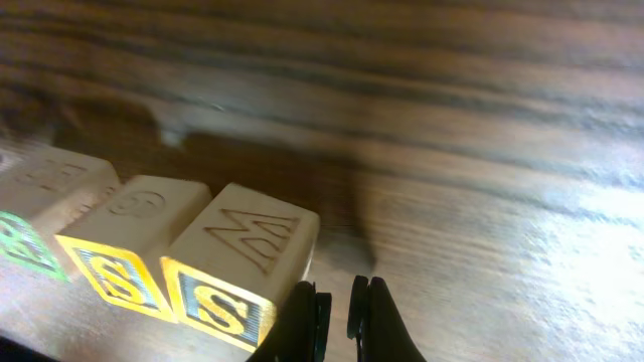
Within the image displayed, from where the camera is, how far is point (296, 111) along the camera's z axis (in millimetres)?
78

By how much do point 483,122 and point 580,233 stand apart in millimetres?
35

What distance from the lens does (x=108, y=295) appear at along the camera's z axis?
9.4 cm

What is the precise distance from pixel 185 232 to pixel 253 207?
0.019 m

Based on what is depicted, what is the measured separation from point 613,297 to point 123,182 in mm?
150

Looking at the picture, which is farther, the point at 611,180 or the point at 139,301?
the point at 139,301

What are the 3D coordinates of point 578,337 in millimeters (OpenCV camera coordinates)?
(71, 43, 89)

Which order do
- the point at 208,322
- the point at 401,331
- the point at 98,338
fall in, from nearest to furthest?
the point at 401,331 < the point at 208,322 < the point at 98,338

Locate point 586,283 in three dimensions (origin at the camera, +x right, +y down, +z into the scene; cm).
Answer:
(6.5, 2.5, 7.8)

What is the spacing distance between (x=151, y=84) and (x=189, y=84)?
13 mm

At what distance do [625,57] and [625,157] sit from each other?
0.019 m

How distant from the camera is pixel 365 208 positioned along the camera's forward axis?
0.088 meters

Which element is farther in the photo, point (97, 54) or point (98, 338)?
point (98, 338)

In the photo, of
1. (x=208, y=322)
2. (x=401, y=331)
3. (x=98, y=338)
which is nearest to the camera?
(x=401, y=331)

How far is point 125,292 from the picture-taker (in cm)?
8.9

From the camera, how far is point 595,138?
0.061 metres

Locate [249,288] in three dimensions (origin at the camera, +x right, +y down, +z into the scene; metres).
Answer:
(-0.015, 0.023, 0.070)

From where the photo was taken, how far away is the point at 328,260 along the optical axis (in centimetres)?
10.5

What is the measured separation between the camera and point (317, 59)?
7.0 cm

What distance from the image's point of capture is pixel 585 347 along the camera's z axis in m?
0.090

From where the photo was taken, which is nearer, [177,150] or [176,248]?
[176,248]

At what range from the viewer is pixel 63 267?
9.7 centimetres

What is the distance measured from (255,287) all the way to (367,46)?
55mm
